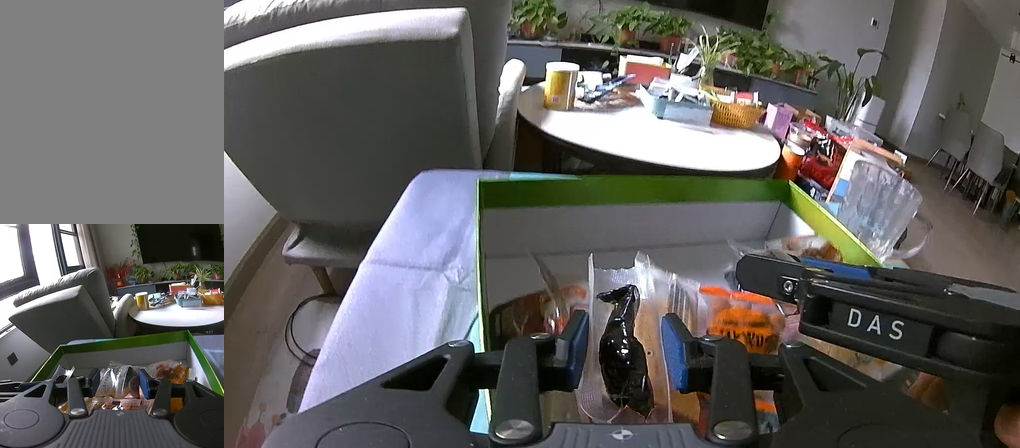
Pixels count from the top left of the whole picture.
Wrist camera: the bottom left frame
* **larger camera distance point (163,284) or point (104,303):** Point (163,284)
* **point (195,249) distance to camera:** 168 centimetres
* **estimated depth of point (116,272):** 221 centimetres
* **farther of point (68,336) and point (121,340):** Point (68,336)
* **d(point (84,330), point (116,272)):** 190 centimetres
